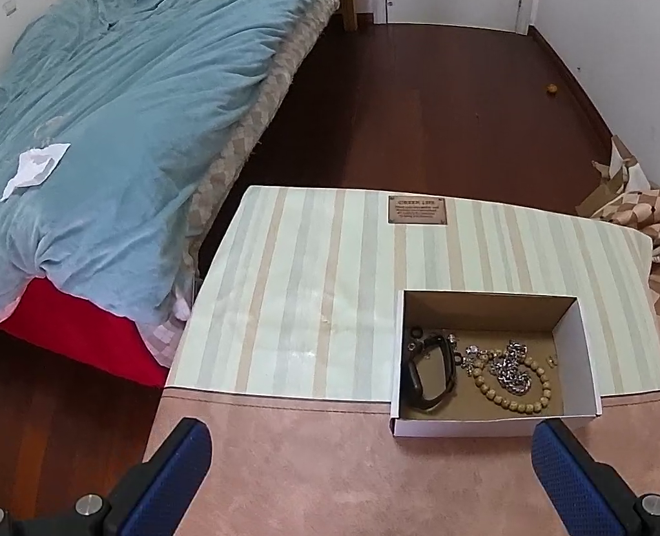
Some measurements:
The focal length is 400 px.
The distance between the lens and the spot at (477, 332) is 382mm.
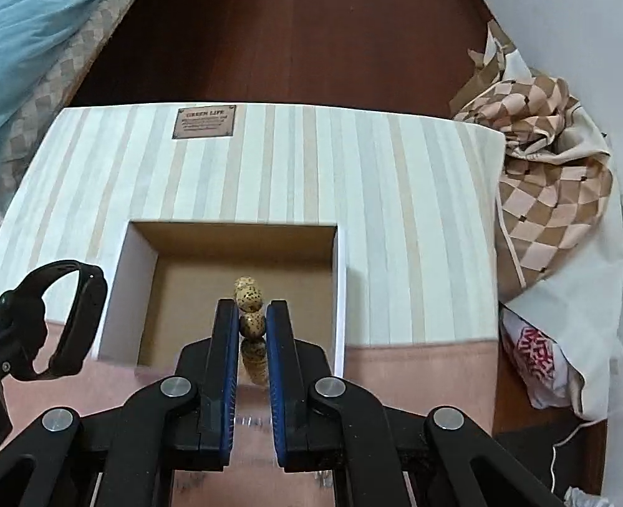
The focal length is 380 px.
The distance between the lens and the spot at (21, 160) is 452mm.
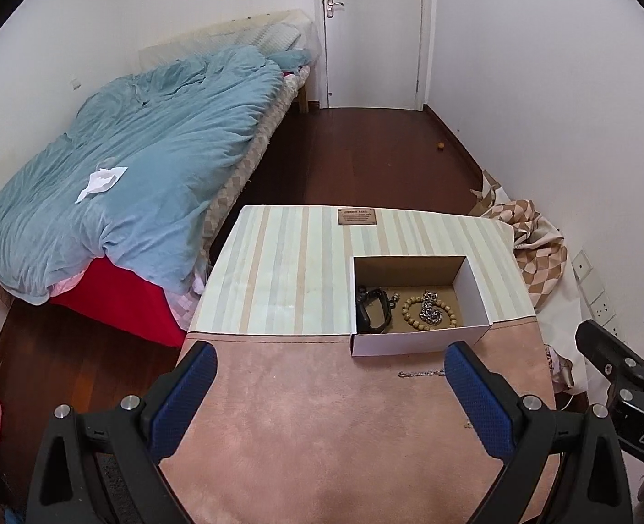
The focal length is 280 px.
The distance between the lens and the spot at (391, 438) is 281mm.
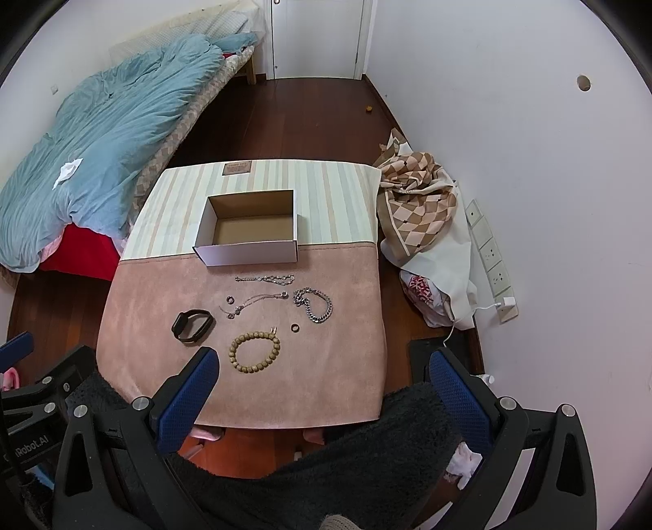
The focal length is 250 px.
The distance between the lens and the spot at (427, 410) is 317mm.
